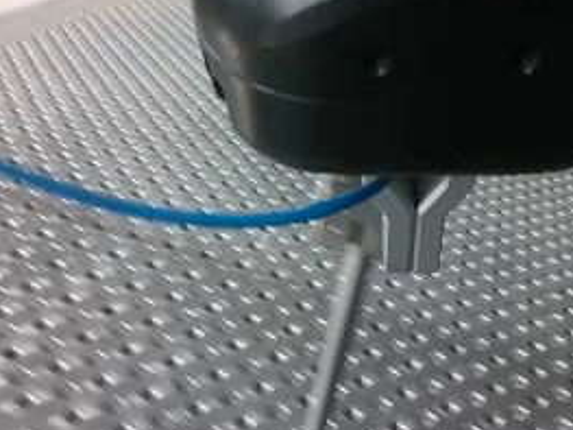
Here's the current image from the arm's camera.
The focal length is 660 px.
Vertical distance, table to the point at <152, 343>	0.00 m
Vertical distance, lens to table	0.21 m
